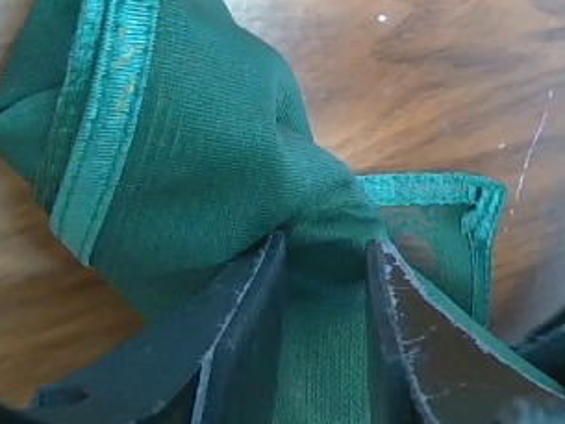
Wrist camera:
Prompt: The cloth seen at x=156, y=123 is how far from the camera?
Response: about 12.1 cm

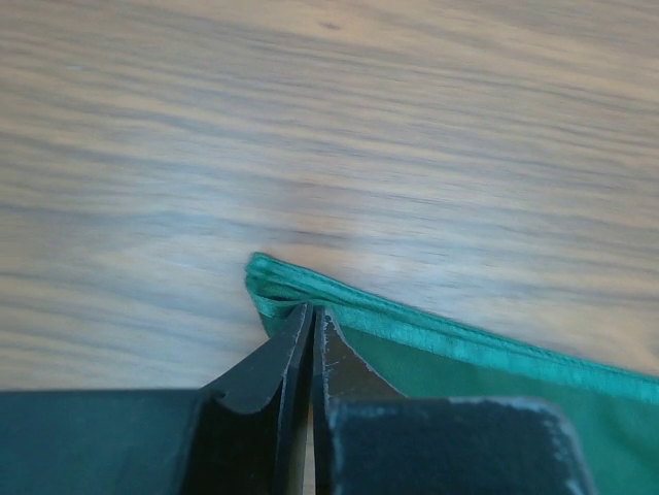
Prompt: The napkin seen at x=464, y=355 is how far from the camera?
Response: about 15.6 cm

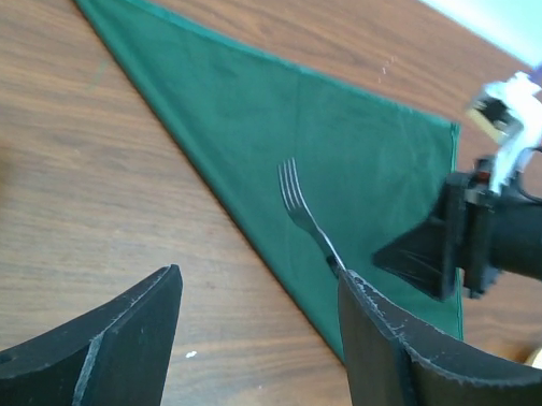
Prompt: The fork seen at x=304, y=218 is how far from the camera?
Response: about 40.0 cm

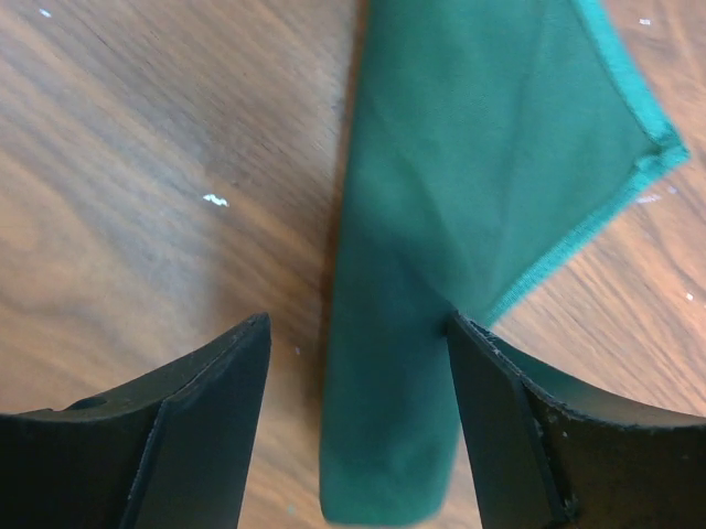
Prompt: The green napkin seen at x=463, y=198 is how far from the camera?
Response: about 16.1 cm

